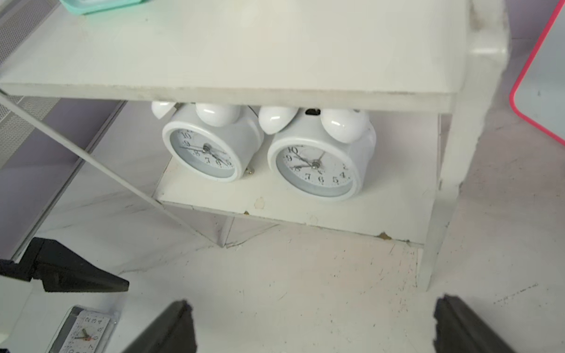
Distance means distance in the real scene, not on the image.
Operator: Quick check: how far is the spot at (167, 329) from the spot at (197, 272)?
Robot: Close to 420 millimetres.
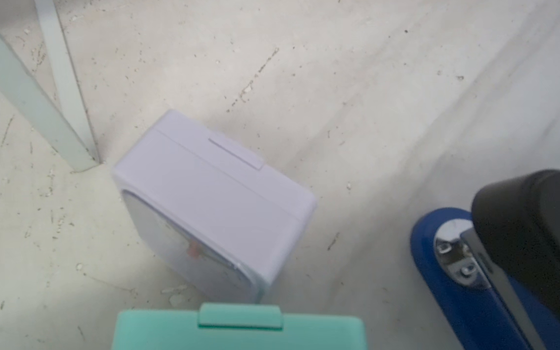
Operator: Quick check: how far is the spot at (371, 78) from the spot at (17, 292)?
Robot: Close to 211 millimetres.
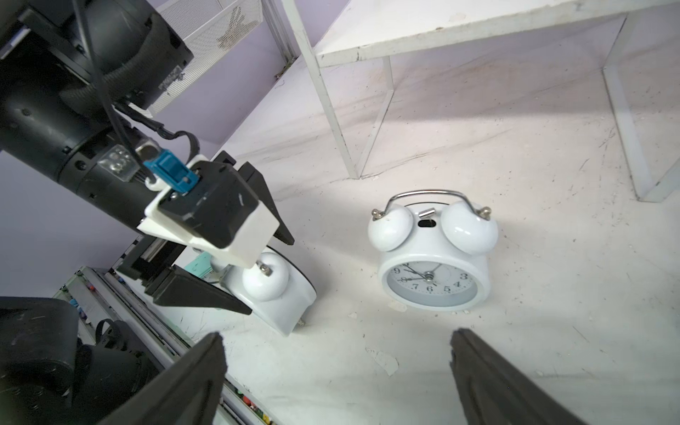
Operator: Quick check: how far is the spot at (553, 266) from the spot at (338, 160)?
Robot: Close to 283 millimetres.
